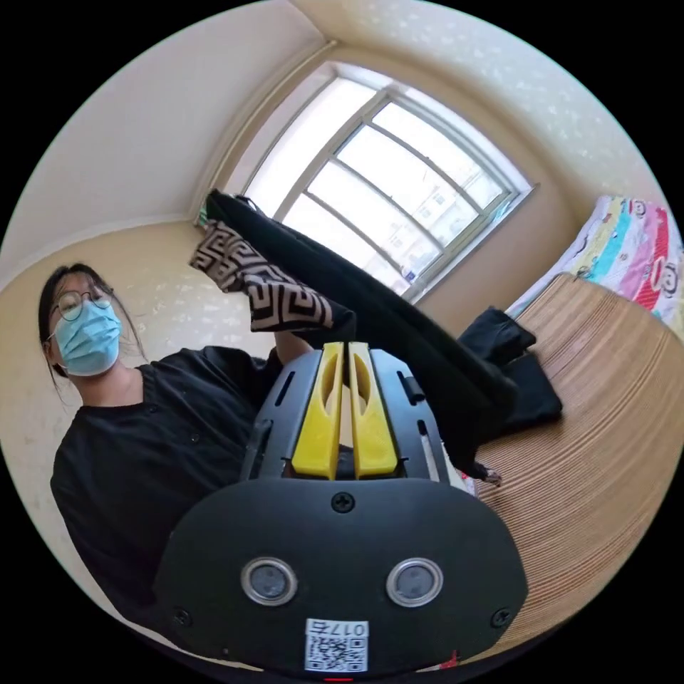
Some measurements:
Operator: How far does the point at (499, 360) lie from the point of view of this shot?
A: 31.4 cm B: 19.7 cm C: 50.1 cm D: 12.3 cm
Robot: C
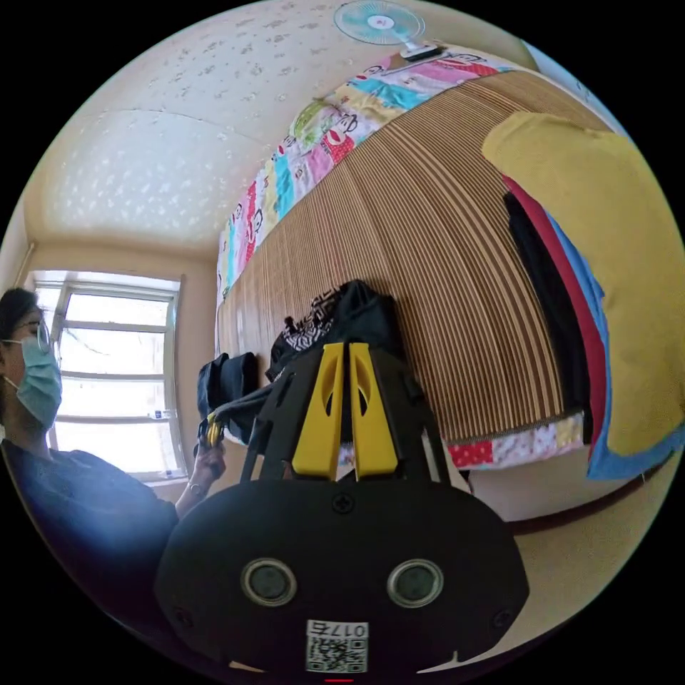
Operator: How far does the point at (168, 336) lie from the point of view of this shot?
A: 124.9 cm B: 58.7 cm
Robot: A
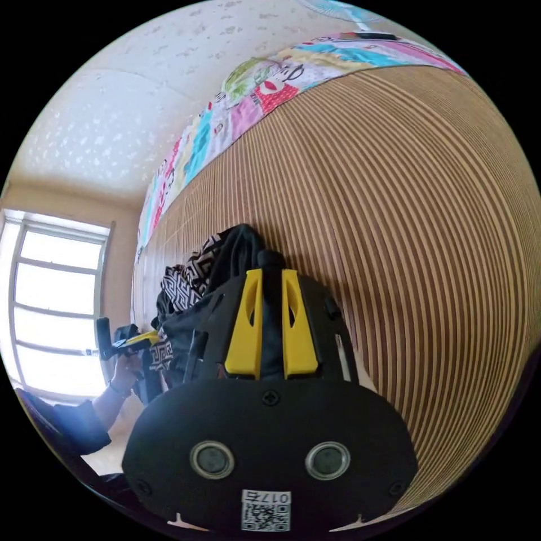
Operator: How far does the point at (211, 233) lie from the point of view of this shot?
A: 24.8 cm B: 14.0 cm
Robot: A
